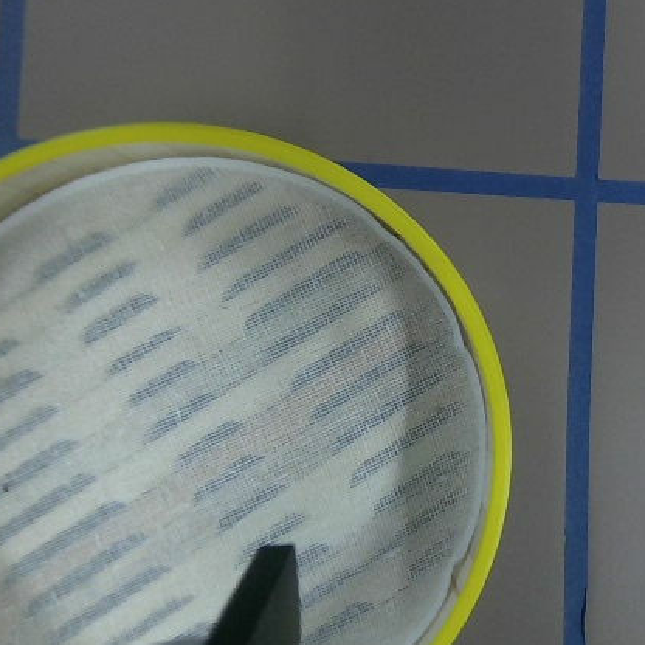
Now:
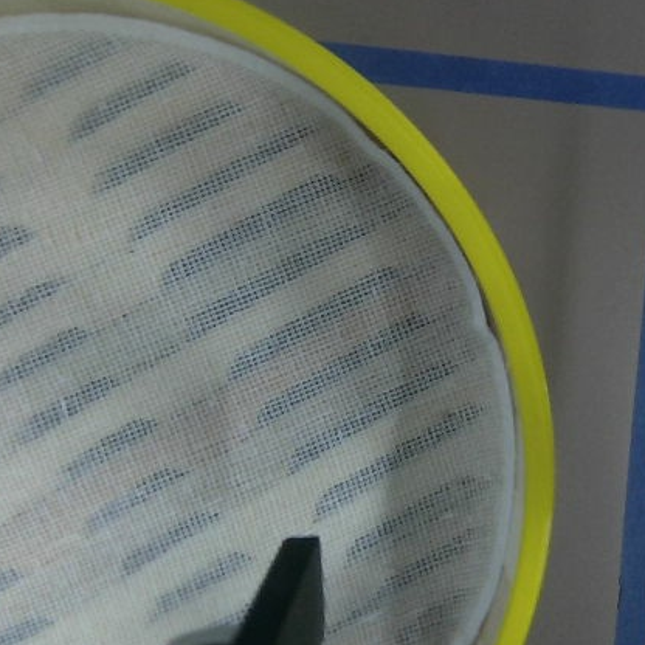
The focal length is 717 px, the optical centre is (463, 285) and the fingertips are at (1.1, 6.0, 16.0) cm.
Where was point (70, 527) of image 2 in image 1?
[183, 499]
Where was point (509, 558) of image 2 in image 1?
[485, 498]
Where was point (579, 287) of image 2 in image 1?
[524, 321]
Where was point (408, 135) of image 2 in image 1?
[406, 221]
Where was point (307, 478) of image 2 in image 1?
[346, 456]
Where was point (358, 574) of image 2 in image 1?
[383, 523]
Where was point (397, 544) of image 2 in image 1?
[409, 501]
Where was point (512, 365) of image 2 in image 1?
[482, 370]
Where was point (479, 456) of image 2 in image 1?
[462, 435]
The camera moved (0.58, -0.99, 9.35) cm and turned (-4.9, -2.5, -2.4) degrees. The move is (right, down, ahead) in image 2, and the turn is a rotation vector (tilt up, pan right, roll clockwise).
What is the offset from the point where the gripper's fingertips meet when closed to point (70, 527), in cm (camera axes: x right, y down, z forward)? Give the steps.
Match in image 1: (183, 499)
Lens distortion: small
Without the rotation = (183, 499) rotated by (4.9, 2.5, 2.4) degrees = (217, 420)
Parallax in x = 217 - 70 = 147 px
Pixels from centre = 217 - 463 = -246 px
Depth = (focal length · move right - pixels from centre · move ahead) / parallax = (717 · 0.58 - (-246) · 9.35) / 147 = (415.86 - (-2300.1)) / 147 = 2715.96 / 147 = 18.5 cm
Right of the camera = (x - centre x) · depth / focal length = (70 - 463) · 18.5 / 717 = -10.1 cm
Down from the camera = (y - centre y) · depth / focal length = (527 - 285) · 18.5 / 717 = 6.2 cm
Offset = (right, down, depth) - fingertips = (-10.1, 6.2, 18.5) - (1.1, 6.0, 16.0) = (-11.2, 0.2, 2.5) cm
Would closing now pinch that exact spot? no
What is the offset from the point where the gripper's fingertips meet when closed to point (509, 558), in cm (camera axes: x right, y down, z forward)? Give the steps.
Match in image 1: (485, 498)
Lens distortion: small
Without the rotation = (485, 498) rotated by (4.9, 2.5, 2.4) degrees = (508, 434)
Parallax in y = 434 - 558 = -124 px
Pixels from centre = 434 - 285 = 149 px
Depth = (focal length · move down - pixels from centre · move ahead) / parallax = (717 · (-0.99) - 149 · 9.35) / (-124) = (-709.83 - 1393.15) / (-124) = -2102.98 / (-124) = 17.0 cm
Right of the camera = (x - centre x) · depth / focal length = (509 - 463) · 17.0 / 717 = 1.1 cm
Down from the camera = (y - centre y) · depth / focal length = (558 - 285) · 17.0 / 717 = 6.5 cm
Offset = (right, down, depth) - fingertips = (1.1, 6.5, 17.0) - (1.1, 6.0, 16.0) = (0.0, 0.5, 1.0) cm
Would closing now pinch that exact spot? maybe
